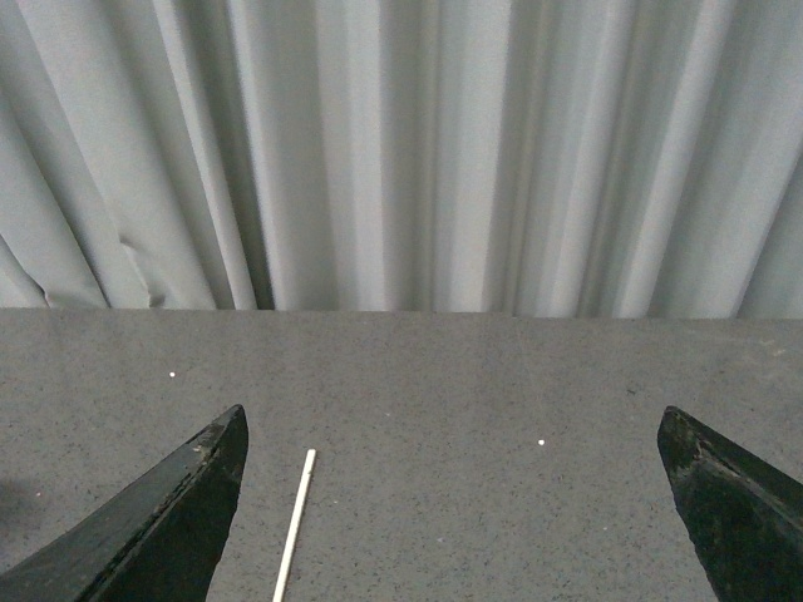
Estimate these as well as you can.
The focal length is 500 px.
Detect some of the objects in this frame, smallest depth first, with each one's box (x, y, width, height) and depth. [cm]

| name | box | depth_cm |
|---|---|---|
| white stick | [272, 449, 44, 153] | 38.1 |
| gray curtain | [0, 0, 803, 317] | 61.3 |

